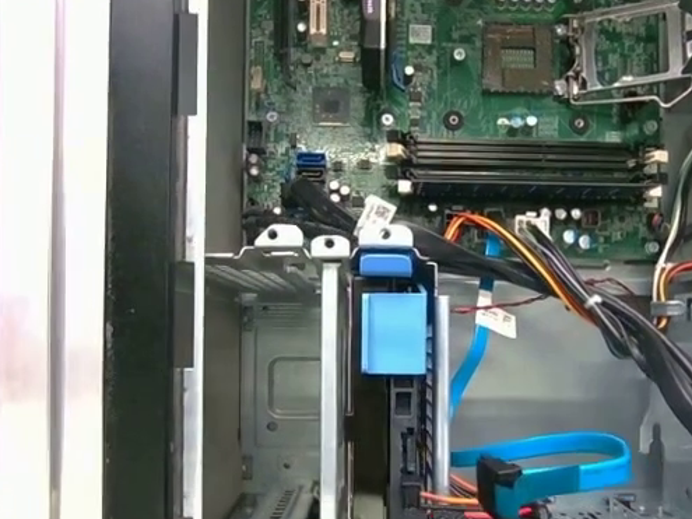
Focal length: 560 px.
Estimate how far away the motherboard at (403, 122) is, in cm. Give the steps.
Real size ≈ 24.1 cm
Endpoints: (246, 122), (660, 122)
Apparent size = 660 - 246 = 414 px
Depth = focal length * real size / apparent size = 560 * 24.1 / 414 = 32.6 cm
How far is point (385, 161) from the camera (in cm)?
32.0
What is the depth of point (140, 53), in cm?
16.0
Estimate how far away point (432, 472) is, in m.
0.189
